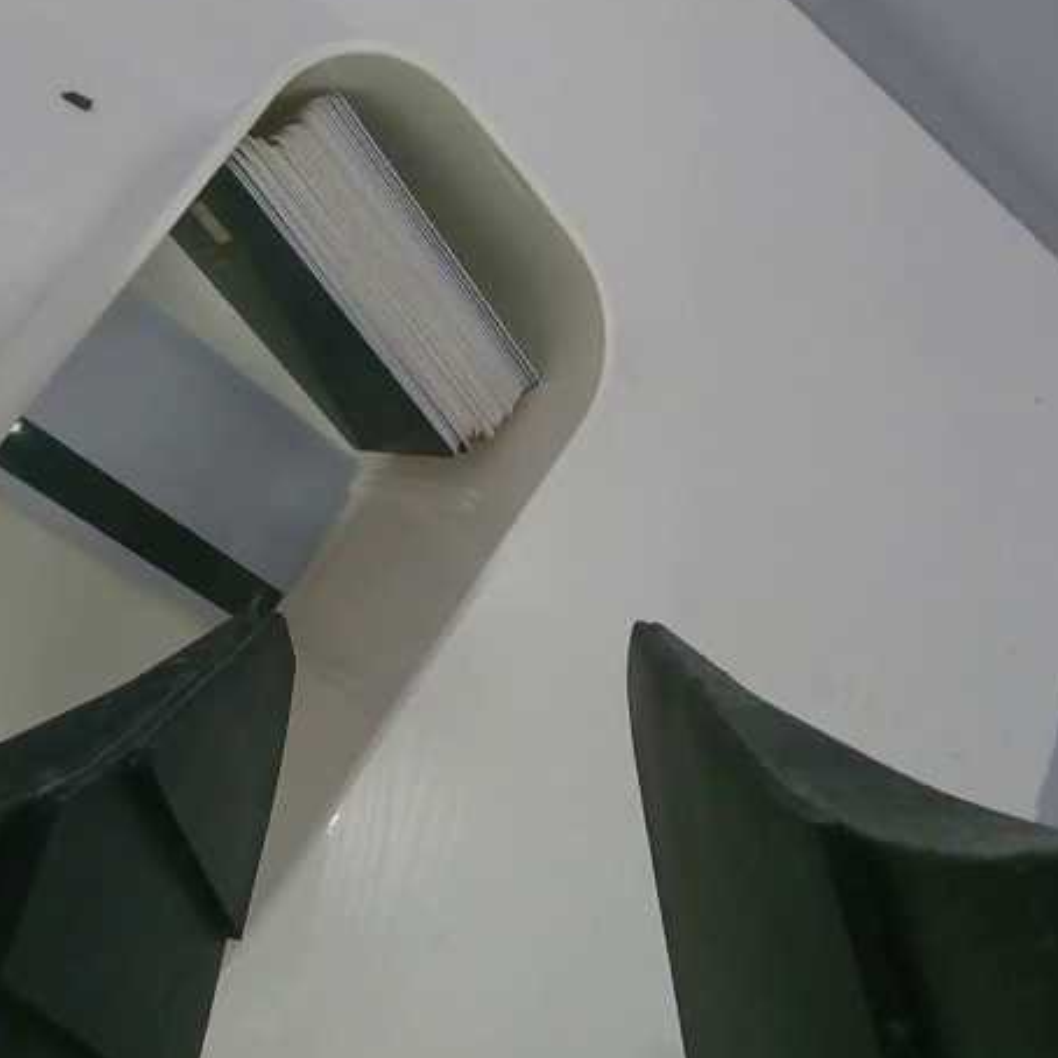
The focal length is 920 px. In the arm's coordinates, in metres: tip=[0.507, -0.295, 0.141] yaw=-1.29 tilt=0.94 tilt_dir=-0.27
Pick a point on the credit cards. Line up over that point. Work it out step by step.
Credit cards: at (397, 266)
Spot straight below the gripper: (214, 545)
Gap right in the picture: about 0.025 m
Gap up in the picture: about 0.069 m
Picture right, in the arm's axes = (cos(yaw), sin(yaw)) = (cos(-1.29), sin(-1.29)) = (0.277, -0.961)
Picture up, in the arm's axes = (-sin(yaw), cos(yaw)) = (0.961, 0.277)
Move = gap right * picture right + gap up * picture up = 0.025 * (0.277, -0.961) + 0.069 * (0.961, 0.277) = (0.073, -0.005) m
Goal = tip + move = (0.507, -0.295) + (0.073, -0.005) = (0.580, -0.300) m
Length of the move = sqrt(0.073^2 + (-0.005)^2) = 0.073 m
Lined up before the move (within 0.02 m)? 0.073 >= 0.02, so no
